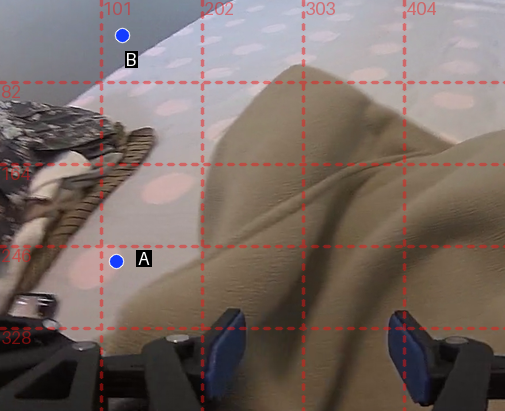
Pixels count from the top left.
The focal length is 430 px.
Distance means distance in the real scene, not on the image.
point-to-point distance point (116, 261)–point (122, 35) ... 65.5 inches
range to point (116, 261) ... 18.0 inches
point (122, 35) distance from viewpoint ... 71.6 inches
